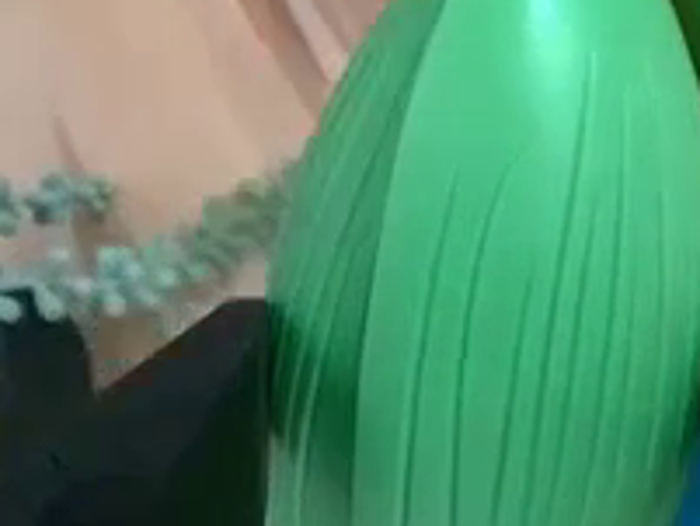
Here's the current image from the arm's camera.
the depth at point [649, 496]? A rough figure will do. Looks like 11 cm.
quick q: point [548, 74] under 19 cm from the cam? Yes.
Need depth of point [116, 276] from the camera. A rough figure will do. Close to 36 cm.
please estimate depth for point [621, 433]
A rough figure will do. It's roughly 10 cm from the lens.
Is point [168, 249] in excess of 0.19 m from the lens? Yes.
